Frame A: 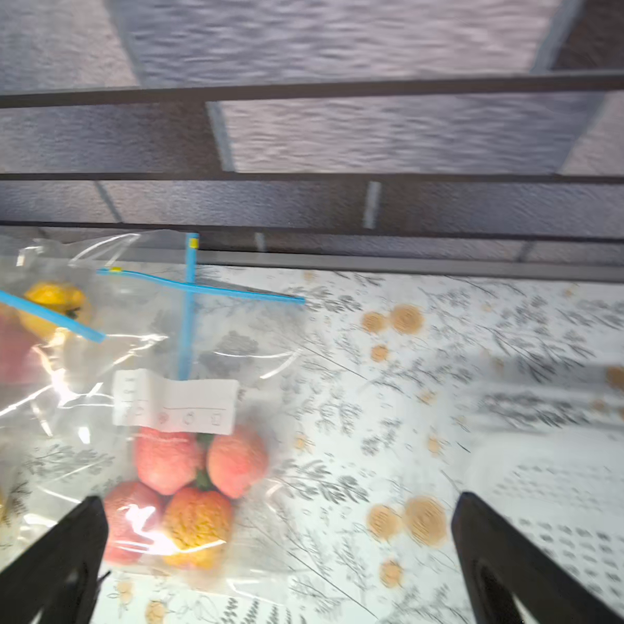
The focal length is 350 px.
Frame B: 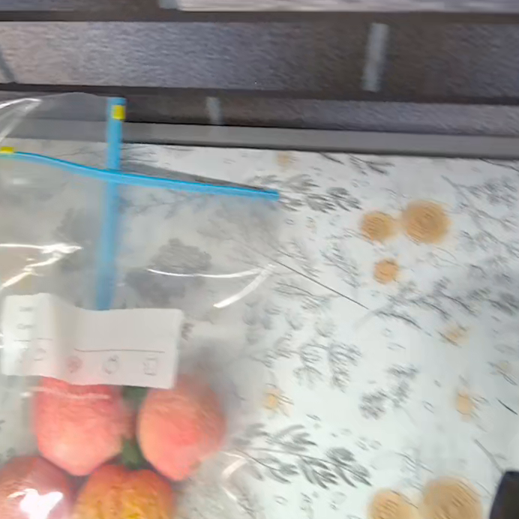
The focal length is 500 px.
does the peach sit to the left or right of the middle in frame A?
Left.

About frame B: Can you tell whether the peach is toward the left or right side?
Left.

